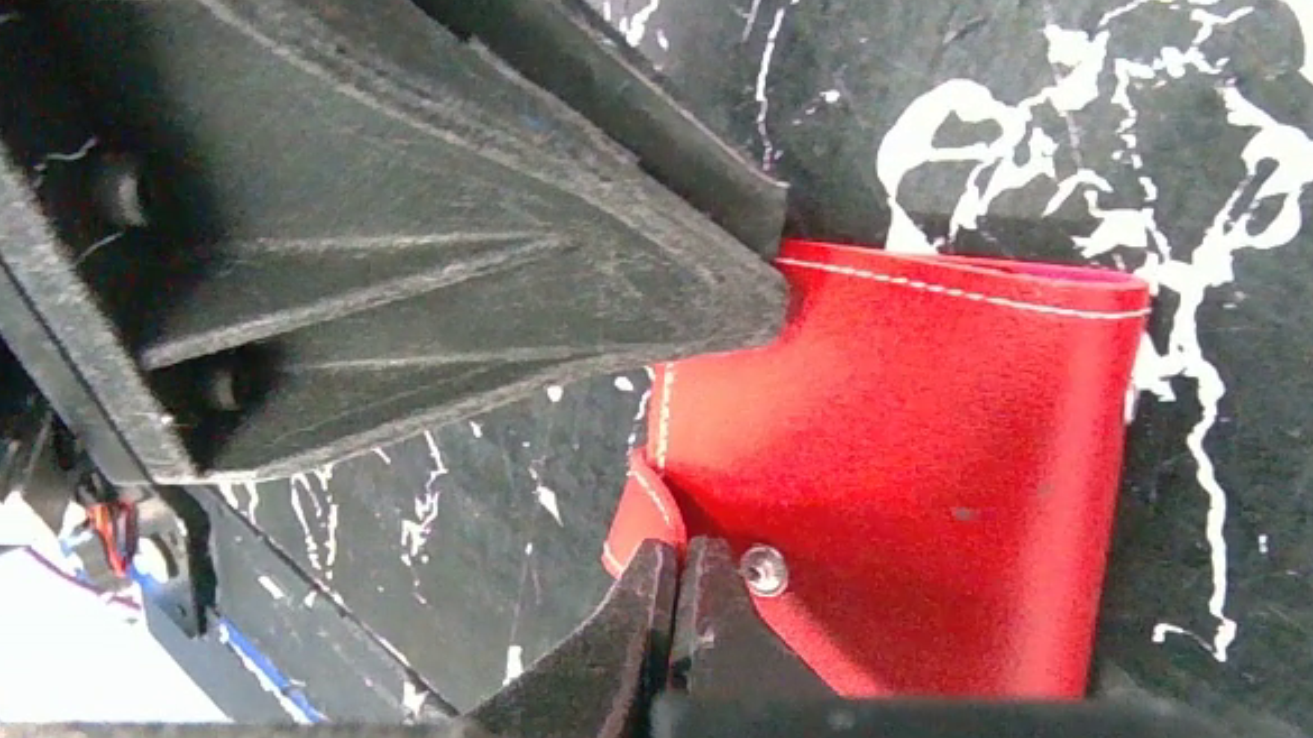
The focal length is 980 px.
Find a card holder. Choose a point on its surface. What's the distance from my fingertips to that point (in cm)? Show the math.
Where the fingertips would meet: pixel (681, 560), depth ≈ 14.9 cm
Card holder: pixel (925, 481), depth ≈ 13.7 cm
Ahead = object depth - fingertip depth = 13.7 - 14.9 = -1.2 cm
Right of the fingertips ≈ 3.5 cm
Down from the fingertips ≈ -1.3 cm
Total distance = √(ahead² + right² + down²) = √((-1.2)² + 3.5² + (-1.3)²) = 3.9 cm
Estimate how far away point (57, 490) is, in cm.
10.6
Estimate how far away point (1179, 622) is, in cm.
14.2
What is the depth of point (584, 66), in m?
0.123
